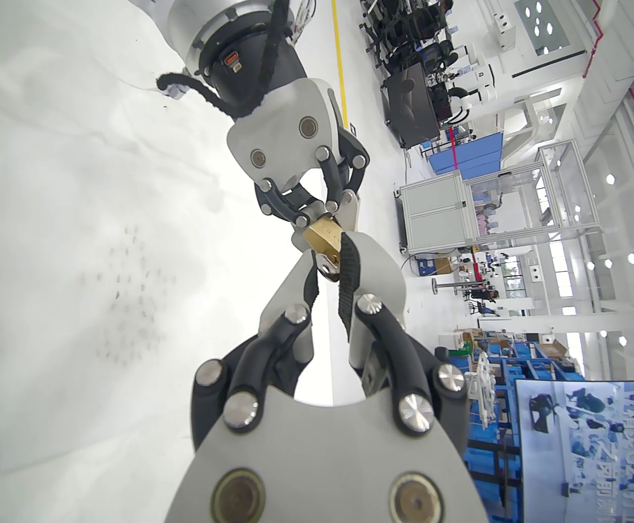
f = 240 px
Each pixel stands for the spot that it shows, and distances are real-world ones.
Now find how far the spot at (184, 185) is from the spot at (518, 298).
7.611 metres.
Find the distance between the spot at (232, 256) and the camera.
0.358 metres.
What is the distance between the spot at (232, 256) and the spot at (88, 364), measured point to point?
0.203 metres.
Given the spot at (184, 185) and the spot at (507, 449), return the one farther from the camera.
The spot at (507, 449).
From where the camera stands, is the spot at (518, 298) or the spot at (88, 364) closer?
The spot at (88, 364).
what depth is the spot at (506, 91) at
5.778 metres.
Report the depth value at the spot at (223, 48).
0.125 metres.
